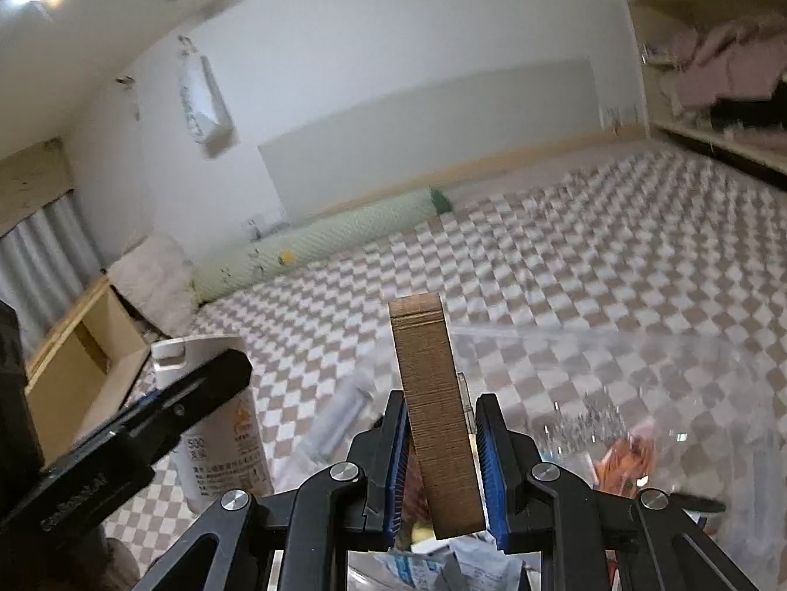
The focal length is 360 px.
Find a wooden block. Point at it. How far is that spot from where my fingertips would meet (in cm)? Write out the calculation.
Where the fingertips would meet: at (446, 410), depth: about 12.9 cm
Wooden block: at (422, 343), depth: about 9.7 cm
Ahead = object depth - fingertip depth = 9.7 - 12.9 = -3.2 cm
Right of the fingertips: about -0.7 cm
Down from the fingertips: about -2.8 cm
Distance = sqrt(ahead^2 + right^2 + down^2) = sqrt((-3.2)^2 + (-0.7)^2 + (-2.8)^2) = 4.3 cm
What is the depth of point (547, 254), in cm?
76.6
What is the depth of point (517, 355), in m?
0.466
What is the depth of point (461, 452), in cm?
9.2
